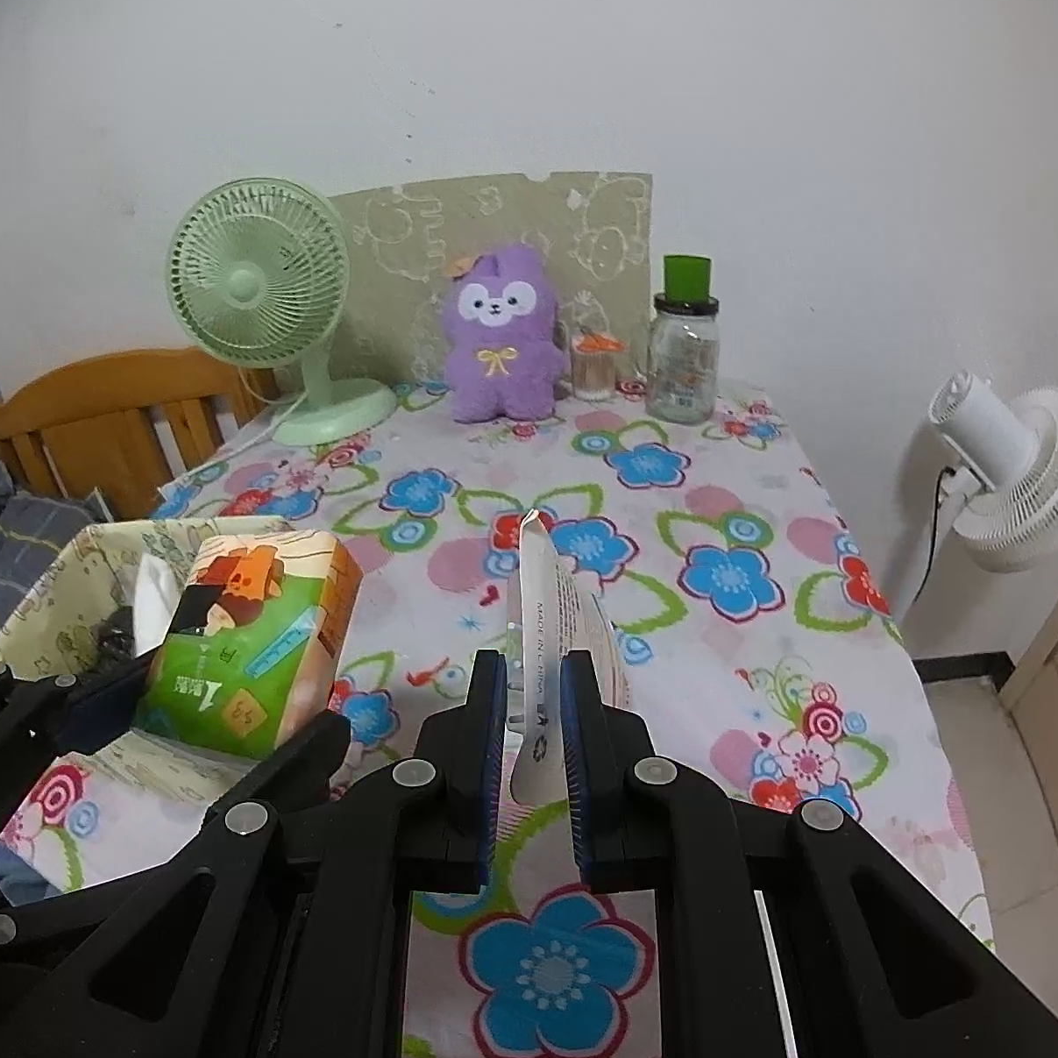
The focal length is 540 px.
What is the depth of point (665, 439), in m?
0.560
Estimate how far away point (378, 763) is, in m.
0.273
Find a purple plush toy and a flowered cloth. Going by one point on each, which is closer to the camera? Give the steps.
Purple plush toy: at (498, 312), depth: about 57.7 cm
Flowered cloth: at (770, 672), depth: about 30.7 cm
Depths: 30.7 < 57.7
Closer: flowered cloth
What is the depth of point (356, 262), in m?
0.643
